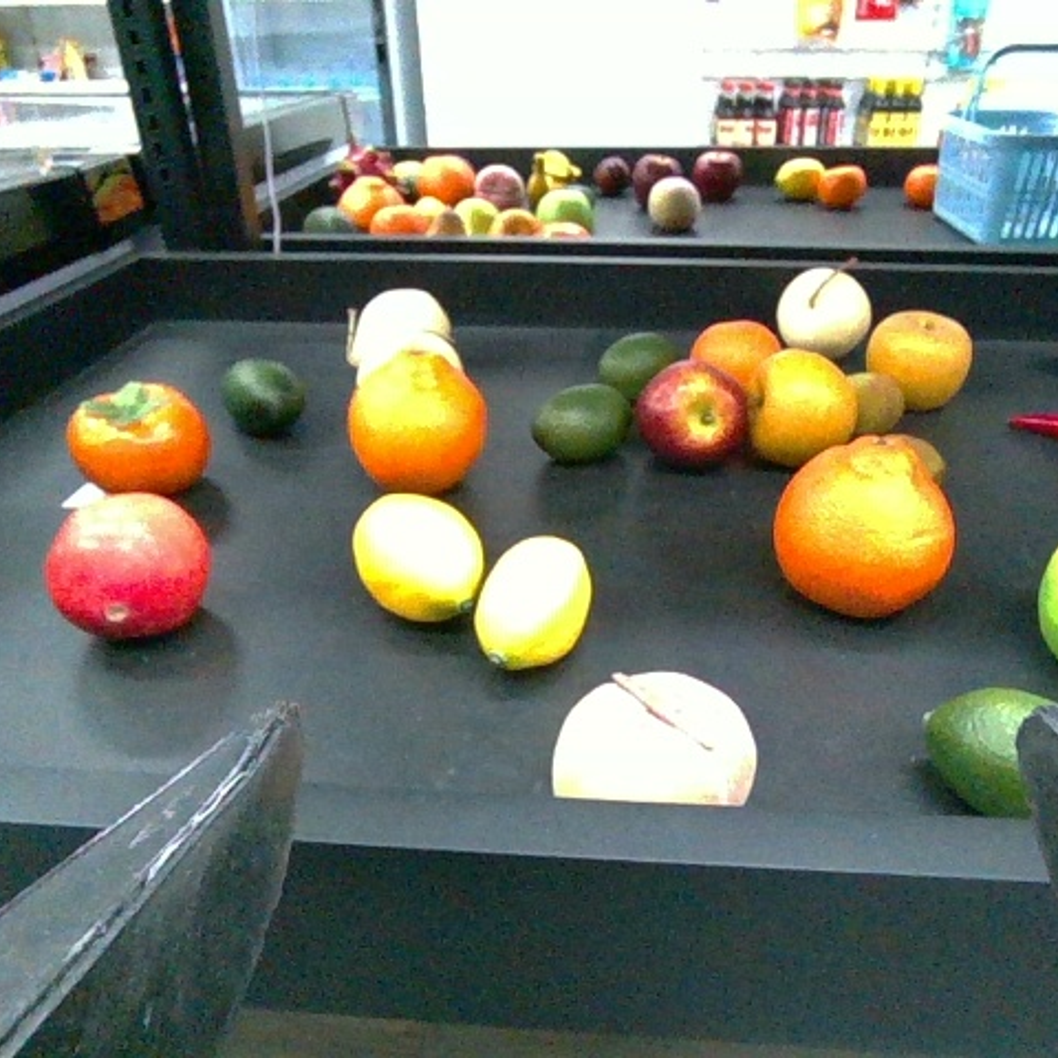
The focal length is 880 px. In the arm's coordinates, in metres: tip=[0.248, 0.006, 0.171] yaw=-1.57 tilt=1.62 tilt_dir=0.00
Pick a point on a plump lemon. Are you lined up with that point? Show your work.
Plump lemon: pixel (417, 558)
Where the gripper would land, going straight down: below the image
Offset right in the image ≈ -0.103 m
Offset up in the image ≈ 0.344 m
Image right, in the arm's axes = (cos(yaw), sin(yaw)) = (cos(-1.57), sin(-1.57)) = (0.001, -1.000)
Image up, in the arm's axes = (-sin(yaw), cos(yaw)) = (1.000, 0.001)
Move = offset right × image right + offset up × image up = -0.103 × (0.001, -1.000) + 0.344 × (1.000, 0.001) = (0.344, 0.103) m
Target = tip + move = (0.248, 0.006) + (0.344, 0.103) = (0.592, 0.109) m
Length of the move = √(0.344² + 0.103²) = 0.359 m
Lined up (within 0.02 m)? 0.359 ≥ 0.02, so no
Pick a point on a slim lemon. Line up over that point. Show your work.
Slim lemon: pixel (534, 602)
Where the gripper would land, going straight down: below the image
Offset right in the image ≈ -0.038 m
Offset up in the image ≈ 0.309 m
Image right, in the arm's axes = (cos(yaw), sin(yaw)) = (cos(-1.57), sin(-1.57)) = (0.001, -1.000)
Image up, in the arm's axes = (-sin(yaw), cos(yaw)) = (1.000, 0.001)
Move = offset right × image right + offset up × image up = -0.038 × (0.001, -1.000) + 0.309 × (1.000, 0.001) = (0.309, 0.038) m
Target = tip + move = (0.248, 0.006) + (0.309, 0.038) = (0.557, 0.044) m
Length of the move = √(0.309² + 0.038²) = 0.311 m
Lined up already (within 0.02 m)? 0.311 ≥ 0.02, so no
